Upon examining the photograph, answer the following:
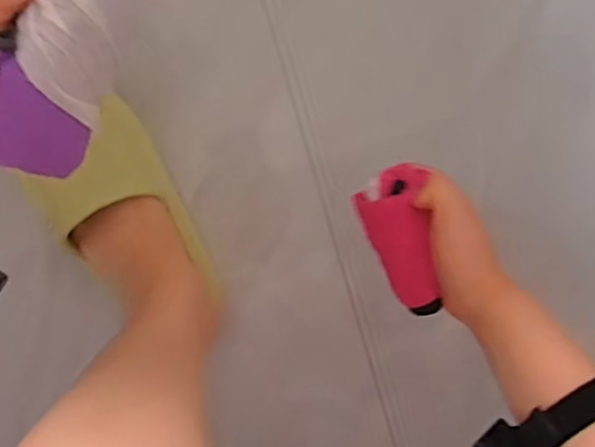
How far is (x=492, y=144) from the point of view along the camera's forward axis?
24.83 inches

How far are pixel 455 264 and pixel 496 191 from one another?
245mm

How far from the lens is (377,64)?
611 millimetres

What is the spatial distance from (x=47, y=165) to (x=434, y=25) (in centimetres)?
43.1

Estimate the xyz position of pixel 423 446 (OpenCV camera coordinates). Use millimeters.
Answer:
(137, 240, 674)

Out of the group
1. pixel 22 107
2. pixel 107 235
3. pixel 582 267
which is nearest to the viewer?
pixel 22 107

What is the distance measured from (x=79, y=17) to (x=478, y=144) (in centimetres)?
43.8

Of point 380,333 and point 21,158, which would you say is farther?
point 380,333

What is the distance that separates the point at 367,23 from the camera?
604 millimetres

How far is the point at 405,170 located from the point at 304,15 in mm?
229

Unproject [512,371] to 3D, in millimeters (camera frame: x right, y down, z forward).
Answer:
(139, 95, 399)

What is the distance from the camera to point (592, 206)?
2.121 feet

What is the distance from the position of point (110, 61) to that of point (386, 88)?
1.148 ft

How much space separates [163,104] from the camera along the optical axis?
22.53 inches

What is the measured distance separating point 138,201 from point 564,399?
35.1 cm

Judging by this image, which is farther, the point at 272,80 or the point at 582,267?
the point at 582,267

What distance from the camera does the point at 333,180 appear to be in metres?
0.602

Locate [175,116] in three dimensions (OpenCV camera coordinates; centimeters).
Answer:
(-11.4, -10.1, 58.0)

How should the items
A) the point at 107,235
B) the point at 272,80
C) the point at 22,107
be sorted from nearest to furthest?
the point at 22,107 → the point at 107,235 → the point at 272,80

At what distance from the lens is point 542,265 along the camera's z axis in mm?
642

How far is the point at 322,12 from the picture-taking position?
0.590m

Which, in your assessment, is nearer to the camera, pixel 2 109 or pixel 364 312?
pixel 2 109

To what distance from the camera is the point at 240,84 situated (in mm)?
579
